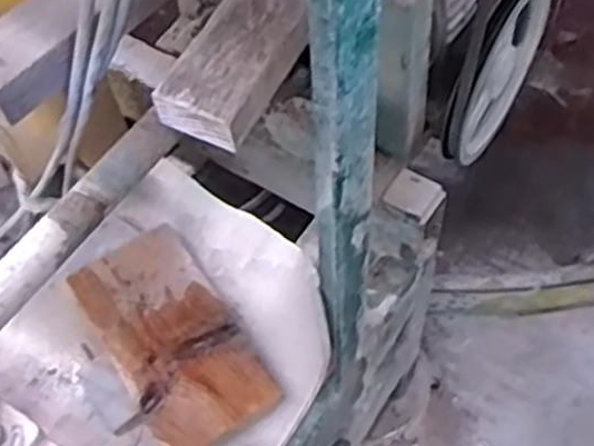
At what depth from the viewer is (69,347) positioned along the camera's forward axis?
867 mm

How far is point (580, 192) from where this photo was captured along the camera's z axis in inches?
55.25

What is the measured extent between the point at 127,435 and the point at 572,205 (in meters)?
0.898

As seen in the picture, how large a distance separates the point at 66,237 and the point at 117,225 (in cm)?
24.0

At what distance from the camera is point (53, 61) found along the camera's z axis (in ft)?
2.078

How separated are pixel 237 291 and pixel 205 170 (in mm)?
200

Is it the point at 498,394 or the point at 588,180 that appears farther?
the point at 588,180

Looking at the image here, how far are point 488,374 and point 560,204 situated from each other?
34.9 centimetres

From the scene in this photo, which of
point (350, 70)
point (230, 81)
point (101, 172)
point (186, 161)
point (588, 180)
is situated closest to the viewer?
point (350, 70)

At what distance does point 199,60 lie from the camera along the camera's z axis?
2.034ft

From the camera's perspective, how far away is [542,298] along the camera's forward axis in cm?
128.4

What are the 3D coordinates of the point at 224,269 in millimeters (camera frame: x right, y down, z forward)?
(-77, 49, 901)

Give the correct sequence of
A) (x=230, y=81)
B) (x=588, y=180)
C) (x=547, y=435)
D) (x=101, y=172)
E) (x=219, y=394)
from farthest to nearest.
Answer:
1. (x=588, y=180)
2. (x=547, y=435)
3. (x=219, y=394)
4. (x=101, y=172)
5. (x=230, y=81)

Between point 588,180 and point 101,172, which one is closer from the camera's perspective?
point 101,172

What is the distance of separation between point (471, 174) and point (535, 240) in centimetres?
17.4

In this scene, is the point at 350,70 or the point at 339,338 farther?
the point at 339,338

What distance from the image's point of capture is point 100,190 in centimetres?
71.6

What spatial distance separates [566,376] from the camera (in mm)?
1235

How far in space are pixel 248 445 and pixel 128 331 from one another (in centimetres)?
16.2

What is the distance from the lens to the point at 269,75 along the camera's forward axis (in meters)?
0.620

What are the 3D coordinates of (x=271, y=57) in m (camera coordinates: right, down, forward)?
(-0.019, -0.123, 0.619)

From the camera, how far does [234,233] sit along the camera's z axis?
2.975ft

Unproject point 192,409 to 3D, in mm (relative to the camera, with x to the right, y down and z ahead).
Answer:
(-96, 173, 798)
